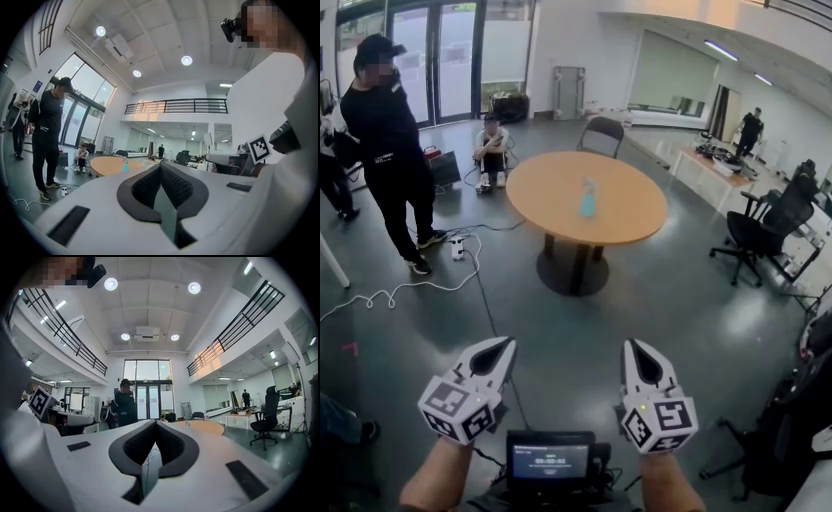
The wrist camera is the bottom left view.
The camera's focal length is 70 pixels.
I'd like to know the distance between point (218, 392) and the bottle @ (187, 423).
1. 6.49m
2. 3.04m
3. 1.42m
1.
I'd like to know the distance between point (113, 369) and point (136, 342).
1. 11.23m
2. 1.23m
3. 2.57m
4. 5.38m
3.
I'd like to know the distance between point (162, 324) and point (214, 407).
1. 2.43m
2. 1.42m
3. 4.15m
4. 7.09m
4.
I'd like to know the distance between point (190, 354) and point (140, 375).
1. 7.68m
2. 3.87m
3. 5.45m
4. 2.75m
2.
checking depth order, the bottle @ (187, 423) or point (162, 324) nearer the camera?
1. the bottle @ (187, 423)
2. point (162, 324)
1.
